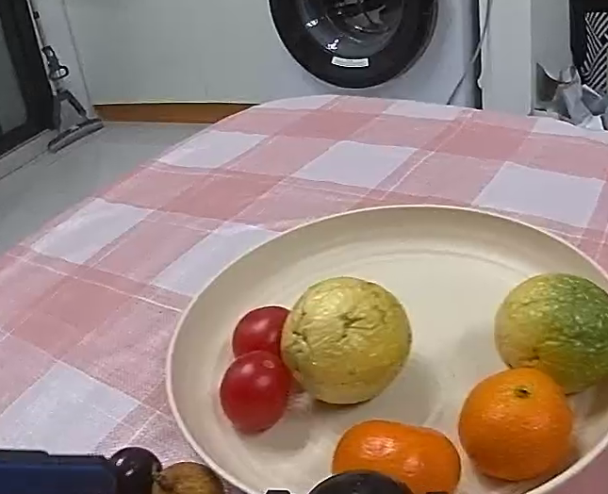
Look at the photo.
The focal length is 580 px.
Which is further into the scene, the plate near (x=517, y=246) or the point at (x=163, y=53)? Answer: the point at (x=163, y=53)
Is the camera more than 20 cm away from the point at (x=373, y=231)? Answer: yes
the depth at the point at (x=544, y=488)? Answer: about 15.1 cm
